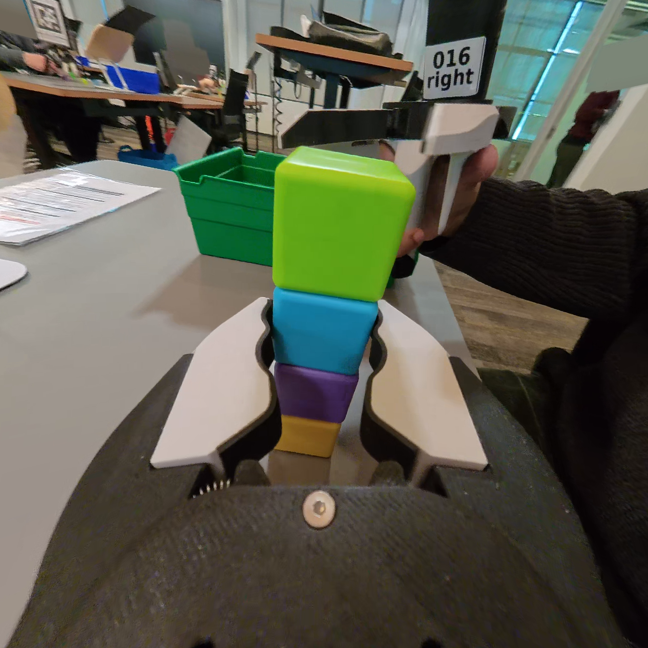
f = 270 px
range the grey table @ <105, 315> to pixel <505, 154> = 6.559 m
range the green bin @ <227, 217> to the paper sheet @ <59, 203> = 0.322 m
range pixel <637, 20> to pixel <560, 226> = 4.621 m
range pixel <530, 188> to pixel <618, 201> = 0.079 m
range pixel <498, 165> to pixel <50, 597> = 6.621 m
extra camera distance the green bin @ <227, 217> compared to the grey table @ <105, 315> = 0.069 m
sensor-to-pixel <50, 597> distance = 0.043 m
